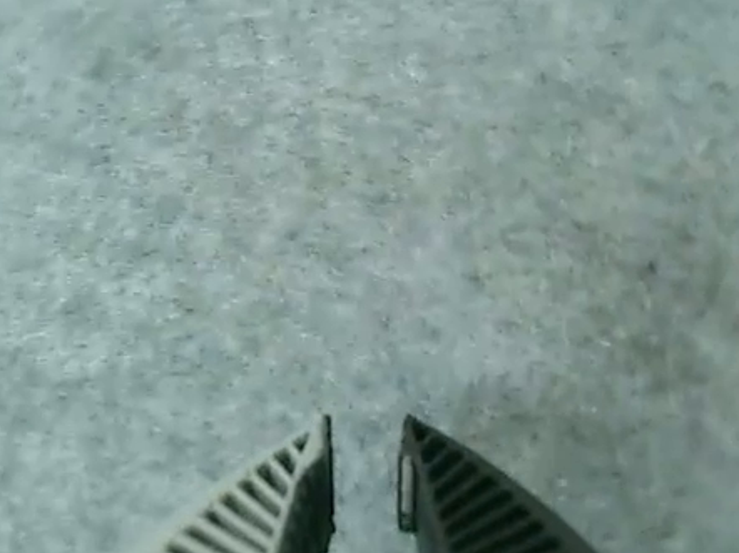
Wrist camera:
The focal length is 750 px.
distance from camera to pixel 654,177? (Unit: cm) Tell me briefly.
About 18.2 cm from the camera.
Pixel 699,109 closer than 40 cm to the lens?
Yep.
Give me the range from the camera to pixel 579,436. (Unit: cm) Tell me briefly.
Approximately 16.2 cm.
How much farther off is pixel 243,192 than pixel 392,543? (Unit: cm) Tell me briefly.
I'd say 2.8 cm.
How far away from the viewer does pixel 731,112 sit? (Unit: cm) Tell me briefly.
Somewhere near 18.8 cm.
